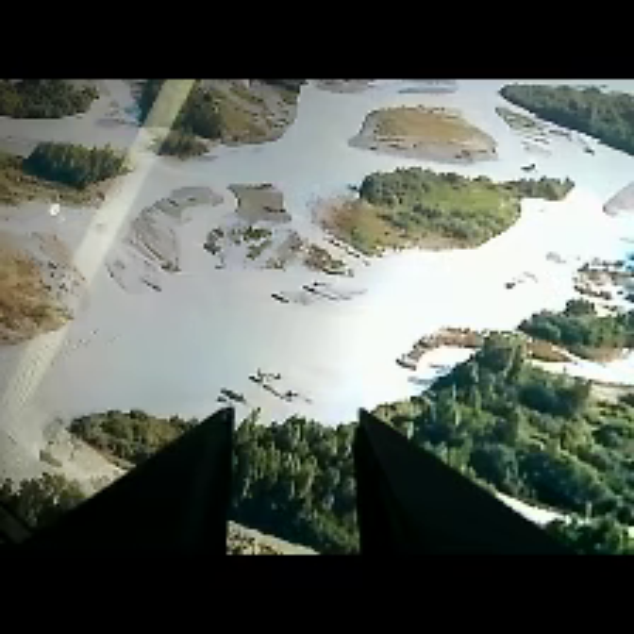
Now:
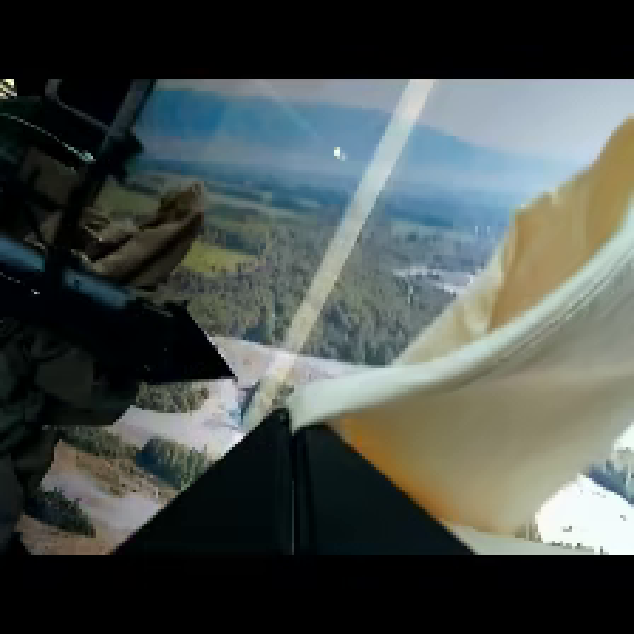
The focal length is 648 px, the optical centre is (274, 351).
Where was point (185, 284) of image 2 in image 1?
out of view
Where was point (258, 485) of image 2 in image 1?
on the gripper
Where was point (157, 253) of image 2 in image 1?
out of view
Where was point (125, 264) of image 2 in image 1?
out of view
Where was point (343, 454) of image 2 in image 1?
on the gripper
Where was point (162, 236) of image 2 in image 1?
out of view
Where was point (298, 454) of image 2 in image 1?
on the gripper
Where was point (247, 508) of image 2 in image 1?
on the gripper
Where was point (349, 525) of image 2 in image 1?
on the gripper
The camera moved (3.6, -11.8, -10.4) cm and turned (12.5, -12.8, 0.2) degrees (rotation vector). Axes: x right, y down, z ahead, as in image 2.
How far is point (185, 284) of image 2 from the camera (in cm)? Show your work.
In image 1: out of view, so can't triangulate
Depth ≈ 79.9 cm
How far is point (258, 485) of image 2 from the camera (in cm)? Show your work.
In image 1: it moves with the camera, so can't triangulate
Depth ≈ 12.0 cm
